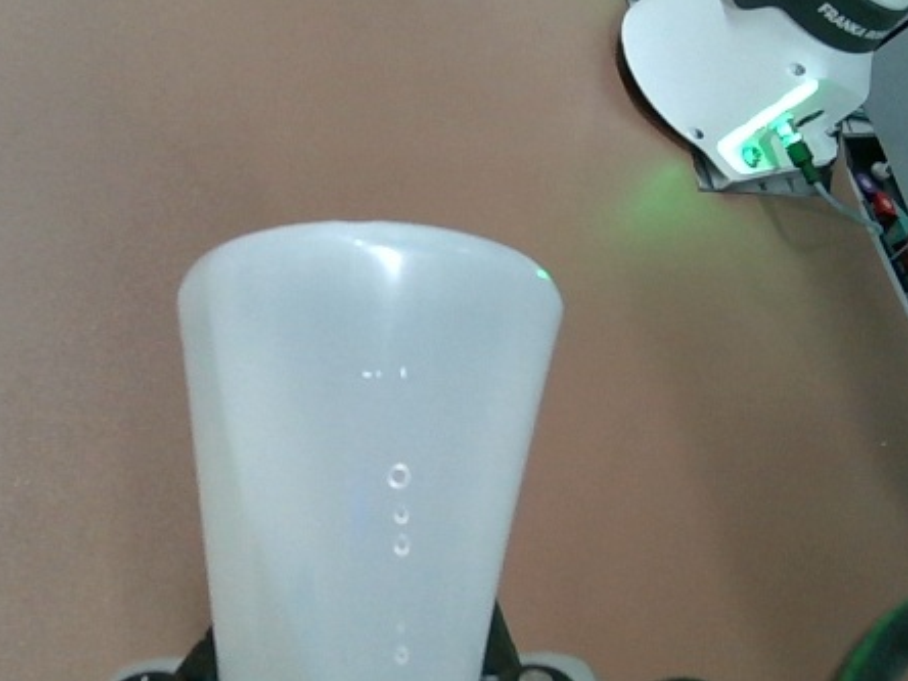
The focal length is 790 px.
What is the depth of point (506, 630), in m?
0.14
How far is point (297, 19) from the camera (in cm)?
45.2
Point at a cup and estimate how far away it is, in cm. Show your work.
Location: (369, 358)
Edge pixels: (203, 518), (510, 518)
Span in the image = 510 - 203 = 307 px
Real span ≈ 5.5 cm
Depth = focal length · real span / span in the image = 790 · 5.5 / 307 = 14.2 cm
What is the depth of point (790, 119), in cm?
55.1
